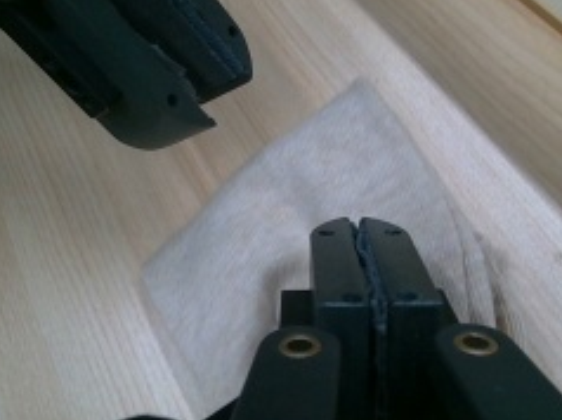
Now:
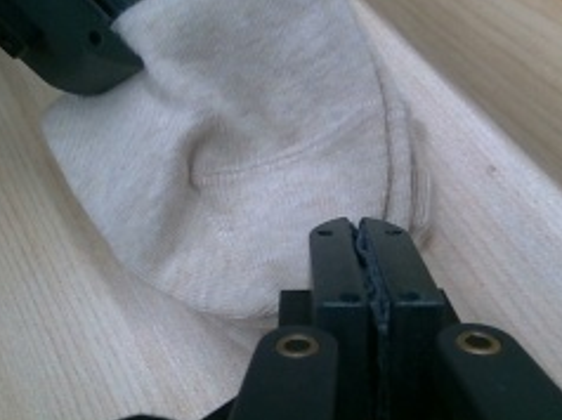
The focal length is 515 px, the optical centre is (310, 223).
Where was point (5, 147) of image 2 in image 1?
[79, 201]
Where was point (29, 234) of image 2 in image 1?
[100, 291]
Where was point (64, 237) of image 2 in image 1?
[135, 295]
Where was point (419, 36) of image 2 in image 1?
[486, 118]
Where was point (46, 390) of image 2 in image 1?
out of view
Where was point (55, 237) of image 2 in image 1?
[126, 295]
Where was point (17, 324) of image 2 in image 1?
[87, 381]
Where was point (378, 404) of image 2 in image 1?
on the gripper
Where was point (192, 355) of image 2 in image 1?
out of view
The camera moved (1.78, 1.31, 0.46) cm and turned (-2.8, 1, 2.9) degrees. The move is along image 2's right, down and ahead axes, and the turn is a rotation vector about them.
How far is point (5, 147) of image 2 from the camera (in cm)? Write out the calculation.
Match in image 1: (79, 201)
Lens distortion: small
With the camera's turn undone = (79, 201) rotated by (2.8, -1, -2.9) degrees = (66, 188)
Disparity in x = 66 - 5 = 61 px
Pixels from centre = 66 - 310 = -244 px
Depth = (focal length · move right - pixels from centre · move ahead) / disparity = (515 · 1.78 - (-244) · 0.46) / 61 = (916.7 - (-112.24)) / 61 = 1028.94 / 61 = 16.9 cm
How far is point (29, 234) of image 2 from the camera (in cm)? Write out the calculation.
Match in image 1: (100, 291)
Lens distortion: small
With the camera's turn undone = (100, 291) rotated by (2.8, -1, -2.9) degrees = (94, 277)
Disparity in x = 94 - 29 = 65 px
Pixels from centre = 94 - 310 = -216 px
Depth = (focal length · move right - pixels from centre · move ahead) / disparity = (515 · 1.78 - (-216) · 0.46) / 65 = (916.7 - (-99.36)) / 65 = 1016.06 / 65 = 15.6 cm
